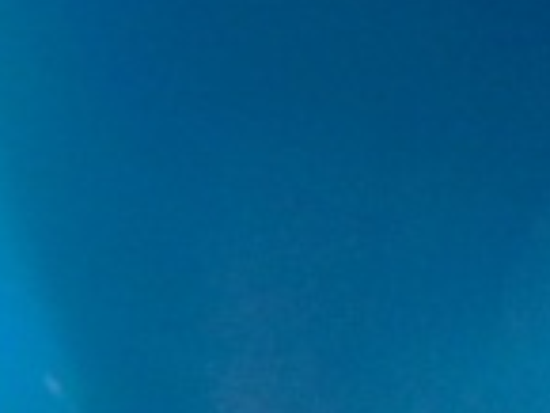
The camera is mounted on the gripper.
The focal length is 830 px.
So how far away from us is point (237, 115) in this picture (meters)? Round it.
0.04 m
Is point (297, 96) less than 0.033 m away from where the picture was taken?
No
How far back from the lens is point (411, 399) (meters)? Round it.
0.06 m
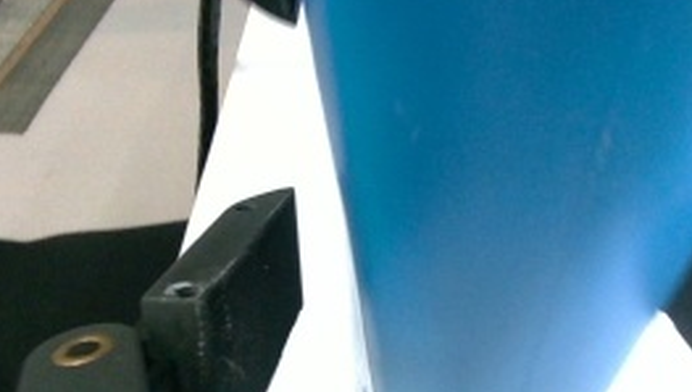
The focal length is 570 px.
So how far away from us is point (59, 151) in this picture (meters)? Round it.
1.24 m
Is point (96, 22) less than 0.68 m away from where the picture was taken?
No
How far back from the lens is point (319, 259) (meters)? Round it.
0.23 m
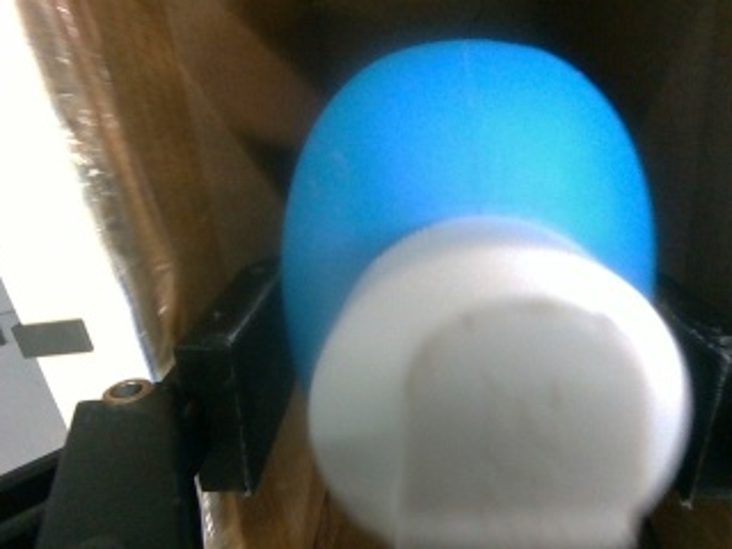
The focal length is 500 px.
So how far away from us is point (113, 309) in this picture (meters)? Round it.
0.29 m
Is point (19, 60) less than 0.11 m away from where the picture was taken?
No
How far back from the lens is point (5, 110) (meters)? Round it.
0.26 m
